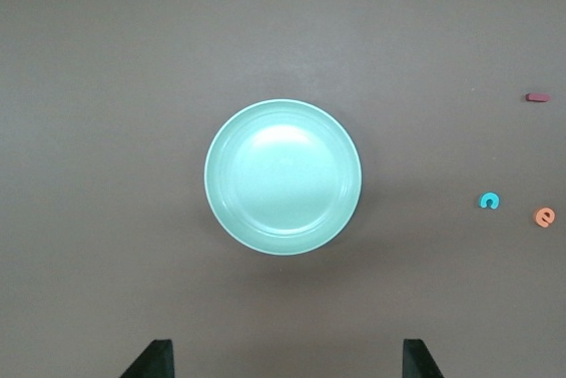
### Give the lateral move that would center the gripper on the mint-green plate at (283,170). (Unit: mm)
30 left

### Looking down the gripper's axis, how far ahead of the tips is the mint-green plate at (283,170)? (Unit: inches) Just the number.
13.8

